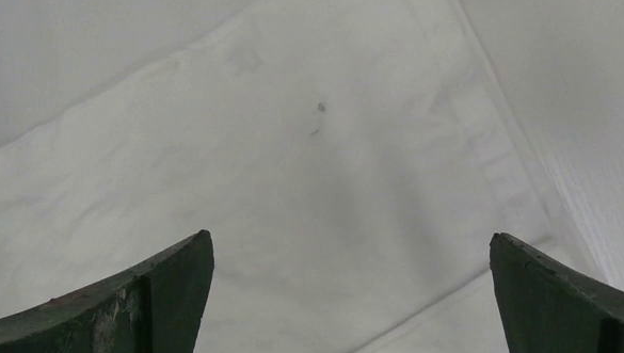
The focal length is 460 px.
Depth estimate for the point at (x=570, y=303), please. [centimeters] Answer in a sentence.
From the viewpoint of this photo, the point at (x=570, y=303) is 9 cm away.
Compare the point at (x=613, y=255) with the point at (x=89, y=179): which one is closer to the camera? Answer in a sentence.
Comparing the point at (x=613, y=255) and the point at (x=89, y=179), the smaller distance from the camera belongs to the point at (x=613, y=255).
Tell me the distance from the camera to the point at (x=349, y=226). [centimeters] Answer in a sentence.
Seen from the camera, the point at (x=349, y=226) lies at a depth of 26 cm.
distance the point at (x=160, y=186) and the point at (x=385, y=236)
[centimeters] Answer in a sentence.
The 3D distance between the point at (x=160, y=186) and the point at (x=385, y=236) comes to 14 cm.
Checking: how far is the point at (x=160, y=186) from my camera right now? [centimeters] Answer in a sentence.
The point at (x=160, y=186) sits 30 cm from the camera.
